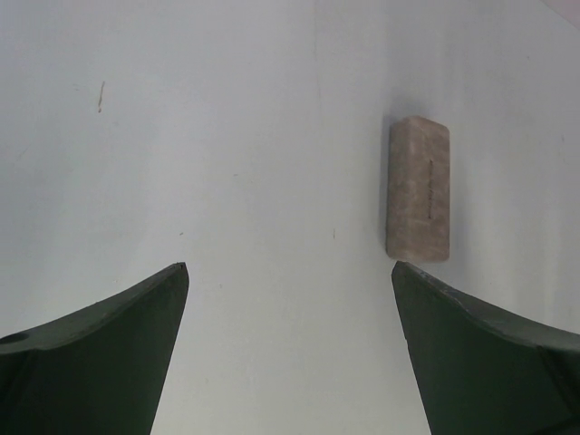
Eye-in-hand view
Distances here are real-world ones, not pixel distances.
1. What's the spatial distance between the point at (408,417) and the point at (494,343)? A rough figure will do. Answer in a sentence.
I'd say 37 cm.
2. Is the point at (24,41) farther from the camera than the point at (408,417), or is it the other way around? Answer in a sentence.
The point at (408,417) sits farther back.
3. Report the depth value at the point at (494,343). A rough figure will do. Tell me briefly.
Approximately 7 cm.
